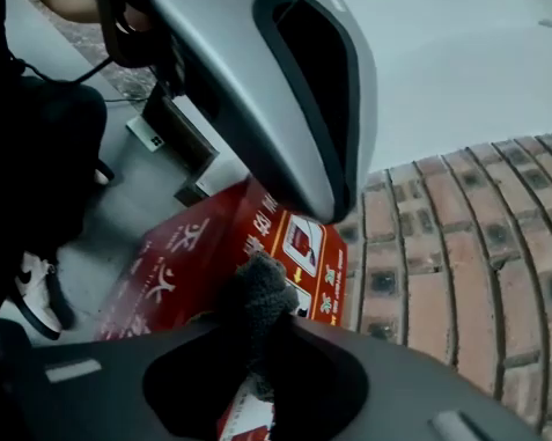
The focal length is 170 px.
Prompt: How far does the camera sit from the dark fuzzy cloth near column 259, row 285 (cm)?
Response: 10.1

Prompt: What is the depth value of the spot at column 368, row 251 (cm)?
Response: 26.1

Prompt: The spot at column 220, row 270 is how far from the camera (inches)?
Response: 4.2

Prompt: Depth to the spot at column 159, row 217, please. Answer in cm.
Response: 57.5

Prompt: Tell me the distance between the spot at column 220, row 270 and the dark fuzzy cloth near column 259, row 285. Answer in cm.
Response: 2.8

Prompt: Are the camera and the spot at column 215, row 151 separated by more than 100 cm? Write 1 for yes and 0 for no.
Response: 0

